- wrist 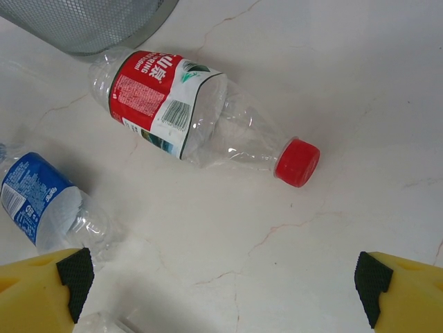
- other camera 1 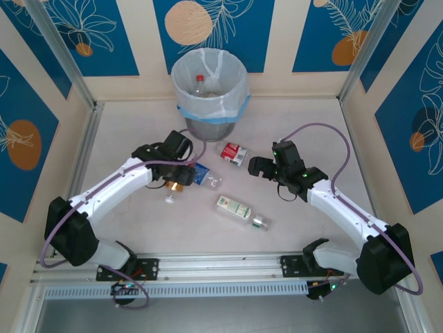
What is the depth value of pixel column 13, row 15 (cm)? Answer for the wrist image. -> 25.3
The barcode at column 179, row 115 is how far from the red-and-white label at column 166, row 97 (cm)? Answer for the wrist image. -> 2.2
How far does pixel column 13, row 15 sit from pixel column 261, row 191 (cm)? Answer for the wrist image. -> 28.1
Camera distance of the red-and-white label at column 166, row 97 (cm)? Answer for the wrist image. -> 23.3
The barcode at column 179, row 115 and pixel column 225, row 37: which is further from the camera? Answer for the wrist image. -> pixel column 225, row 37
